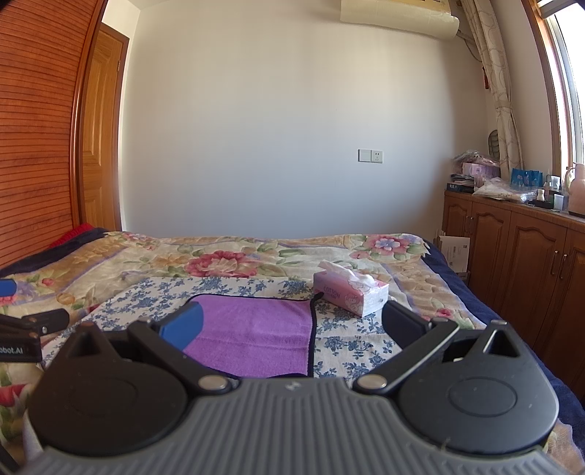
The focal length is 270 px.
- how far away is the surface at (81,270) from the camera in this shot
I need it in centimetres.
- 68.7 cm.
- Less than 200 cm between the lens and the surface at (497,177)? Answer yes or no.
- Yes.
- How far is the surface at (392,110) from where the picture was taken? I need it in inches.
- 66.3 in.
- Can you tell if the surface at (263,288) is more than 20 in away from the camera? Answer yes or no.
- Yes.
